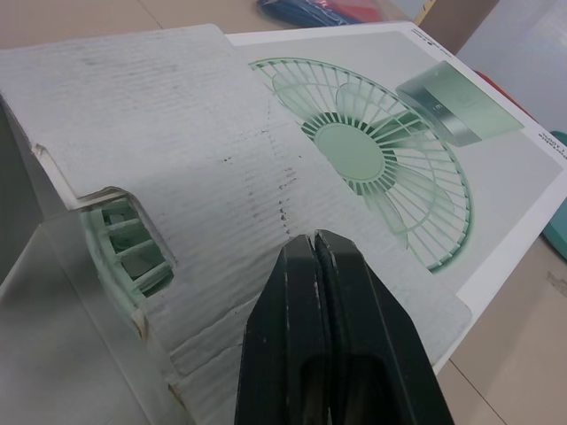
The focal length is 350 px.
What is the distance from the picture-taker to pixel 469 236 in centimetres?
13.0

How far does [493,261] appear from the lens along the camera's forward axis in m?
0.126

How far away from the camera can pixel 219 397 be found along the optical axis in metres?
0.079

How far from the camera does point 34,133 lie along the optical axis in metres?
0.098

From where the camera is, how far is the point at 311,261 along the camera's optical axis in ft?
0.271

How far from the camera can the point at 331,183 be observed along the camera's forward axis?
123mm

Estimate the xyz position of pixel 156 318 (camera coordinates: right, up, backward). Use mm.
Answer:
(-30, -25, -82)

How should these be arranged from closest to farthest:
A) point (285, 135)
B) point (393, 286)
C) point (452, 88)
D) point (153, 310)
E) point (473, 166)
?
point (153, 310) < point (393, 286) < point (285, 135) < point (473, 166) < point (452, 88)

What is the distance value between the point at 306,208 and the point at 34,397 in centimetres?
12.7

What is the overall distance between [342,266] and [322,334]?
19mm

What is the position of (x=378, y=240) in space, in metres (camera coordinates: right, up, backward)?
(0.032, -0.009, -0.117)

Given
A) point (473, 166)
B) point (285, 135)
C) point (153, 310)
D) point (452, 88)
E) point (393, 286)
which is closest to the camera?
point (153, 310)

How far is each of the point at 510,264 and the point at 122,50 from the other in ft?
0.534

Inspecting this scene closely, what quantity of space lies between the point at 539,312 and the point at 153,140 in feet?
0.998

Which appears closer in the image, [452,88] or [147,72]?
[147,72]

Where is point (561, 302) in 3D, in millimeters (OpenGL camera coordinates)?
(230, -73, -283)

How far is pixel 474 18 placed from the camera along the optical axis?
40.7 cm

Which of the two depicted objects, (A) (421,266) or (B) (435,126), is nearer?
(A) (421,266)

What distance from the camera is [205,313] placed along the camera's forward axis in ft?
0.285

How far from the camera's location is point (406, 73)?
19.0 cm

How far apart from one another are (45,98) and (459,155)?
164 mm
